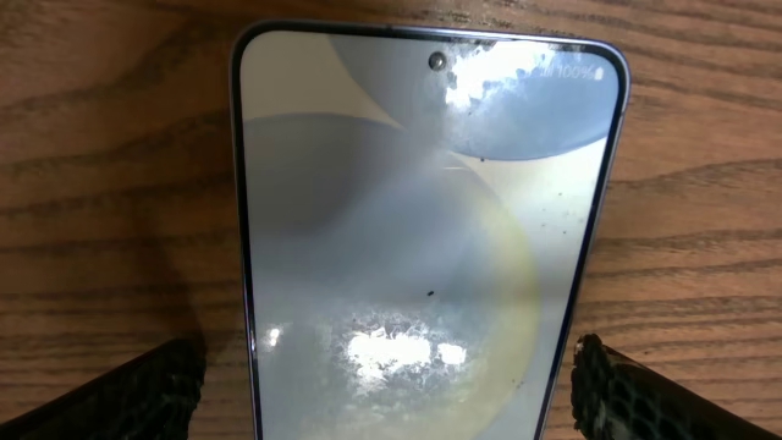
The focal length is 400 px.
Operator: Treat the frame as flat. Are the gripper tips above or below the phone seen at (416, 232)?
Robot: Below.
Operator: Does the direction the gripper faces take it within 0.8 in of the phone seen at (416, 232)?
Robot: No.
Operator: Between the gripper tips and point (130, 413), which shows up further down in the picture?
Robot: Point (130, 413).
